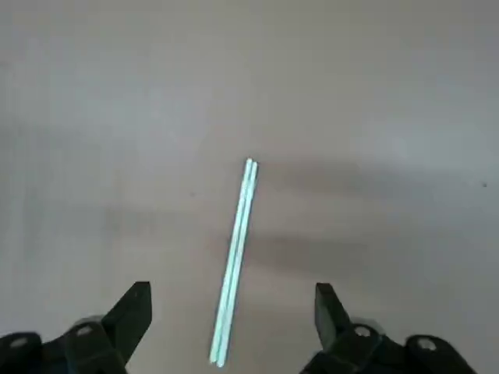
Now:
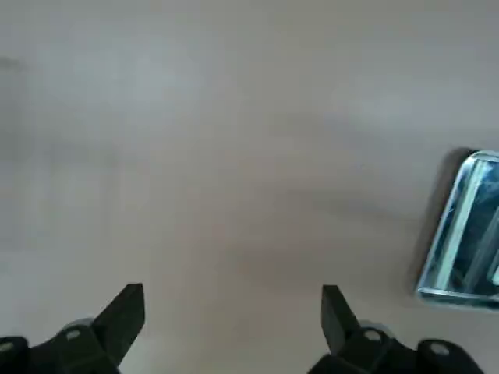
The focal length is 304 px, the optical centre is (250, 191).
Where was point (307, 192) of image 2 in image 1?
[399, 230]
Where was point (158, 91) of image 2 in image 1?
[180, 87]
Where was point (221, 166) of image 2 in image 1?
[271, 194]
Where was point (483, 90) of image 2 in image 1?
out of view
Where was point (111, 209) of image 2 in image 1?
[106, 261]
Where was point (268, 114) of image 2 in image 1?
[340, 115]
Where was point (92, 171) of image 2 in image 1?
[81, 206]
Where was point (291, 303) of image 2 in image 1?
out of view
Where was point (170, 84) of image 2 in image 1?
[197, 76]
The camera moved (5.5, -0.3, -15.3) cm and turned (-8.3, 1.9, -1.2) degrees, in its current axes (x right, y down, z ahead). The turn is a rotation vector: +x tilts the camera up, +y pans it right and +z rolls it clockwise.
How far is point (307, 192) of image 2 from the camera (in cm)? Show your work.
Match in image 1: (399, 230)
Lens distortion: small
Without the rotation = (399, 230) rotated by (8.3, -1.9, 1.2) degrees = (385, 188)
Shift in x = 385 - 307 = 78 px
Pixels from centre = 385 - 250 = 135 px
Depth = (focal length × move right - pixels from centre × move ahead) / shift = (304 × 5.5 - 135 × (-15.3)) / 78 = (1672 - (-2065.5)) / 78 = 3737.5 / 78 = 47.9 cm
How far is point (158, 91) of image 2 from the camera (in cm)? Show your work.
Match in image 1: (180, 87)
Lens distortion: small
Without the rotation = (180, 87) rotated by (8.3, -1.9, 1.2) degrees = (167, 32)
Shift in y = 32 - 91 = -59 px
Pixels from centre = 32 - 191 = -159 px
Depth = (focal length × move down - pixels from centre × move ahead) / shift = (304 × (-0.3) - (-159) × (-15.3)) / (-59) = (-91.2 - 2432.7) / (-59) = -2523.9 / (-59) = 42.8 cm
